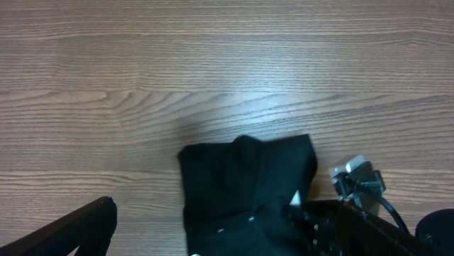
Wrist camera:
Should you shift left or right to be lined up with the black garment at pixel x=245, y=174?
Answer:
Right.
How far is it, along the gripper's heading, from the fingertips to the black garment? (in m) A rough figure will do.
Answer:
0.21 m.
